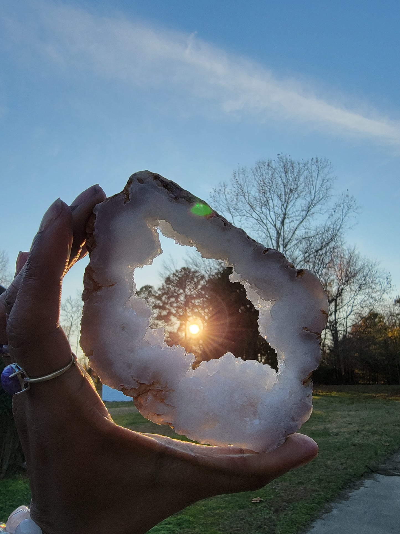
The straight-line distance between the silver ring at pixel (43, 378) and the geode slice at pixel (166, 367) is 2in.
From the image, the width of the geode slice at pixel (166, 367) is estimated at 3in.
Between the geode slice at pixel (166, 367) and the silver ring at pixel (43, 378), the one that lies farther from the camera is the geode slice.
